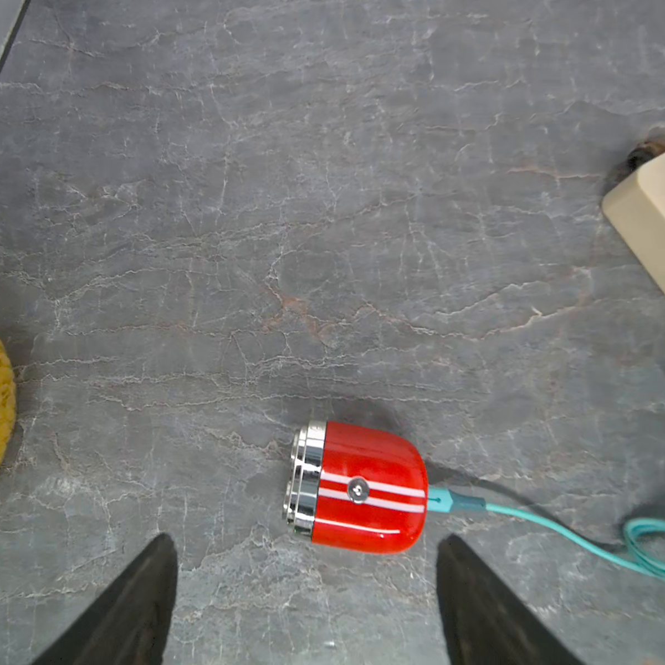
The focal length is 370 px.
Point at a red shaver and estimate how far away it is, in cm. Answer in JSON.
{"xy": [358, 486], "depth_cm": 18.0}
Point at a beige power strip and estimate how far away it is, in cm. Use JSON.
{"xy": [661, 227], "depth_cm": 20.9}
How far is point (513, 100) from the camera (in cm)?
26.1
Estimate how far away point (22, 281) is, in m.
0.251
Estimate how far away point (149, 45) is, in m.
0.290
